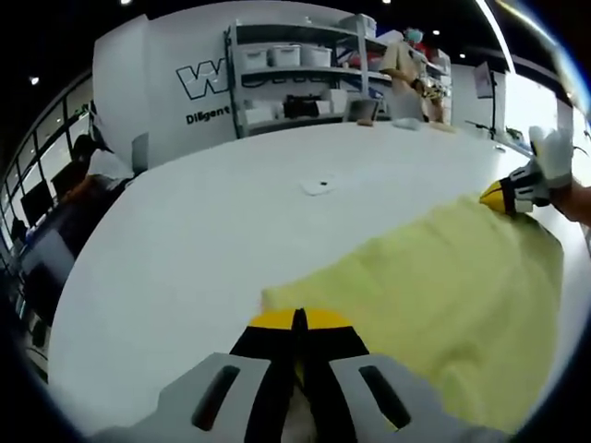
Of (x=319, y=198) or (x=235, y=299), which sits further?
(x=319, y=198)

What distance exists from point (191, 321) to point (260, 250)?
0.295ft

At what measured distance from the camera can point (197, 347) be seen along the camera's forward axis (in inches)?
3.92

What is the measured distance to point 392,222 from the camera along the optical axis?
193 mm

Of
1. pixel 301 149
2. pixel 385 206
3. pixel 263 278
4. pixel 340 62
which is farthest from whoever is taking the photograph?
pixel 340 62

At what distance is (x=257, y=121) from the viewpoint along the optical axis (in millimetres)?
1637

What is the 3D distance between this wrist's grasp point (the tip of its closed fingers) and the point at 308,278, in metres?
0.021

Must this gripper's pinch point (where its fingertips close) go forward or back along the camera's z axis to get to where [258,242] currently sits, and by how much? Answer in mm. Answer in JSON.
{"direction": "forward", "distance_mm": 64}

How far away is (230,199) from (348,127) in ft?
2.173

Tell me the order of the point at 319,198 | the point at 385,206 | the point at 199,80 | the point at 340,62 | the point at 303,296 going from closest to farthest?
the point at 303,296 < the point at 385,206 < the point at 319,198 < the point at 199,80 < the point at 340,62

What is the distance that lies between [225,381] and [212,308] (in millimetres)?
88

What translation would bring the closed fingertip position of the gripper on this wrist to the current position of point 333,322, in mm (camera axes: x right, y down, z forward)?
(20, 0, -36)

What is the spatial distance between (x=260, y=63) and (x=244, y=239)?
76.97 inches

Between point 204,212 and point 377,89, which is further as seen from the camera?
point 377,89

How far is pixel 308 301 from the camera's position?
0.118 m

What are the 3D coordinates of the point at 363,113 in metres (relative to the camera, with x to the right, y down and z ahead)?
(0.612, -1.041, 1.626)

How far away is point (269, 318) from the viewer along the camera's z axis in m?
0.093

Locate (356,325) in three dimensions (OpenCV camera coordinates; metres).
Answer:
(0.035, 0.064, 0.105)

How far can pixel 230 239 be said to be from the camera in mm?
196

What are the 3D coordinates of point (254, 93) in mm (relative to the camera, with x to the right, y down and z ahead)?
(-551, -1541, 1958)

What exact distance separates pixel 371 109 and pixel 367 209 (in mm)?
1833

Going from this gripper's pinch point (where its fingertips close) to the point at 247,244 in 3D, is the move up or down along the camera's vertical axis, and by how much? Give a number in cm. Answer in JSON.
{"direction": "up", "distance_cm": 2.8}

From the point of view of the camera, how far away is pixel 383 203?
0.743ft

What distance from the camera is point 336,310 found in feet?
0.370

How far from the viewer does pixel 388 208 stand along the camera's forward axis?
217mm

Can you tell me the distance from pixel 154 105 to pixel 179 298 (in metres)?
2.421
